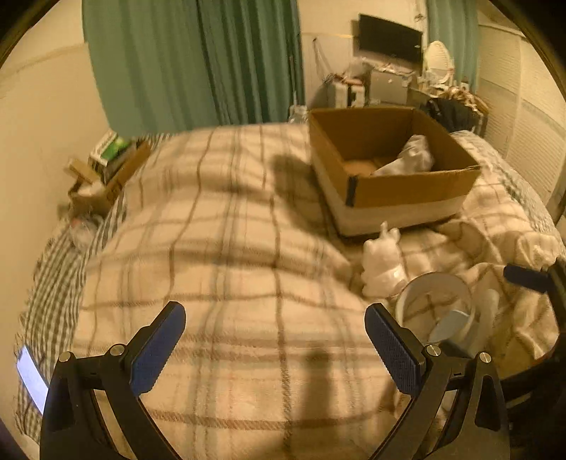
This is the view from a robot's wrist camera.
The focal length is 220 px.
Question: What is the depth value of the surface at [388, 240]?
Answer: The depth at the surface at [388, 240] is 209 millimeters.

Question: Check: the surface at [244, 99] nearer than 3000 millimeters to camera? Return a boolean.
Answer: True

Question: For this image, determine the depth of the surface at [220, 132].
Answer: From where the picture was taken, the surface at [220, 132] is about 362 millimeters away.

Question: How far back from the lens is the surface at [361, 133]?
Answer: The depth at the surface at [361, 133] is 328 millimeters.

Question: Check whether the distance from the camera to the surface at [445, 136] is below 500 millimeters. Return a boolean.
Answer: True

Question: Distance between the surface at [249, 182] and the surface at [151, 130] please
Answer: distance from the surface at [249, 182] to the surface at [151, 130] is roughly 1035 millimeters

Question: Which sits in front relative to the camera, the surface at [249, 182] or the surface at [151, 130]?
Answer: Measured from the camera, the closer of the surface at [249, 182] and the surface at [151, 130] is the surface at [249, 182].

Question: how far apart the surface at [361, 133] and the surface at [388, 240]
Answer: From the surface at [361, 133] to the surface at [388, 240] it is 225 millimeters.

